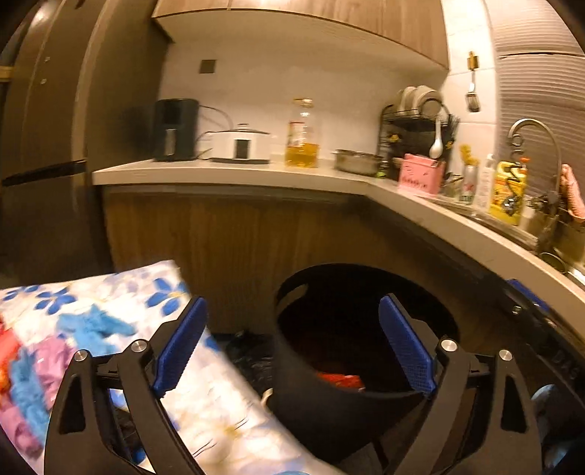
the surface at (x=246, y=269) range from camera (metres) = 0.805
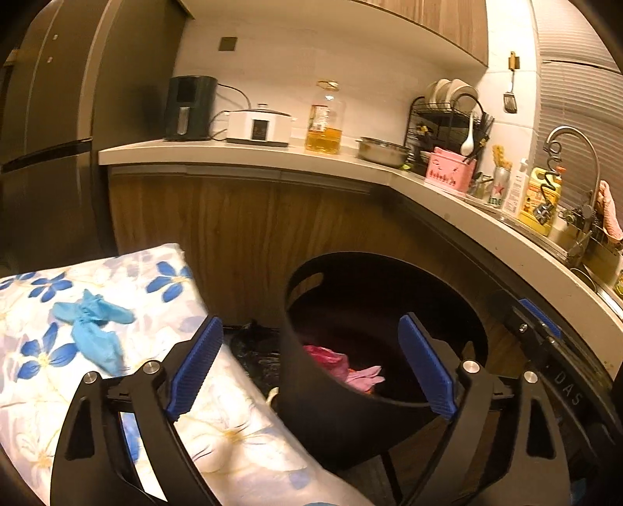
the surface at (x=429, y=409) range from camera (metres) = 0.123
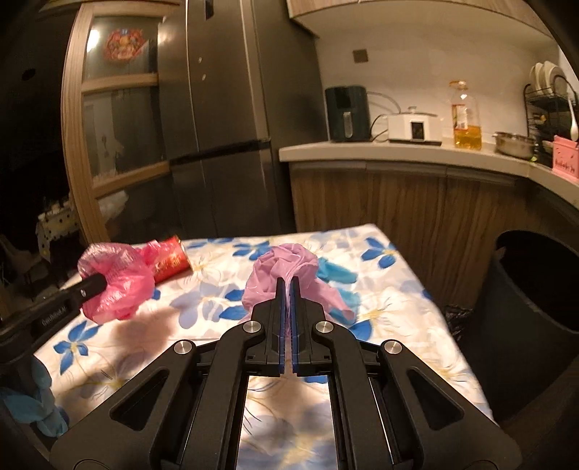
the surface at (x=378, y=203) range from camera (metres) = 0.741
